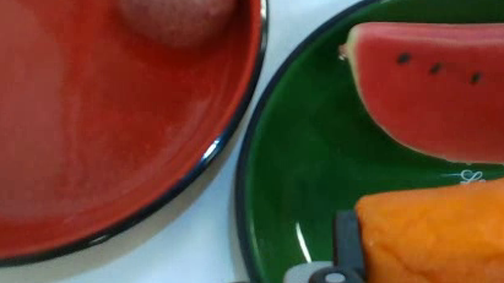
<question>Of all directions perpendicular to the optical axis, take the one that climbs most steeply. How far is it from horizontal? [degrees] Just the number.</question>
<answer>22</answer>
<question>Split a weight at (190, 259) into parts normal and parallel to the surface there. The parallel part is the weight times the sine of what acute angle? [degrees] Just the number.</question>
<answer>0</answer>
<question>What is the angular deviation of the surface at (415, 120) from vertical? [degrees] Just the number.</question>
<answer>20</answer>
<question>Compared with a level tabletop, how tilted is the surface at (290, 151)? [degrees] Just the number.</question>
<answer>44</answer>
